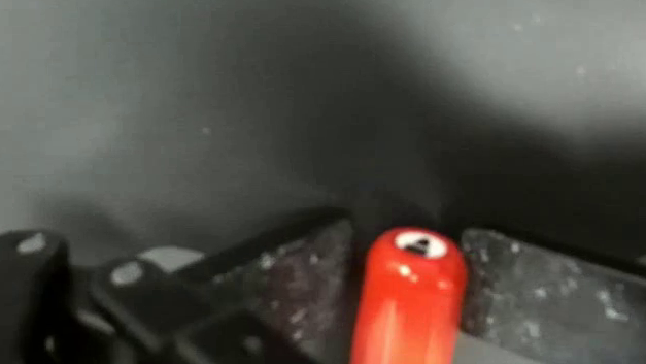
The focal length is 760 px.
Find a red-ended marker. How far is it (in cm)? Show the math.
Position in the image: (410, 308)
Edge pixels: (361, 299), (461, 315)
Size in the image = sqrt((461 - 361)^2 + (315 - 299)^2) = 101 px
Real size: about 1.8 cm
Depth = focal length * real size / size in the image = 760 * 1.8 / 101 = 13.5 cm
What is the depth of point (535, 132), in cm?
13.8
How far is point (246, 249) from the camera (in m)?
0.125
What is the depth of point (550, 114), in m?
0.137
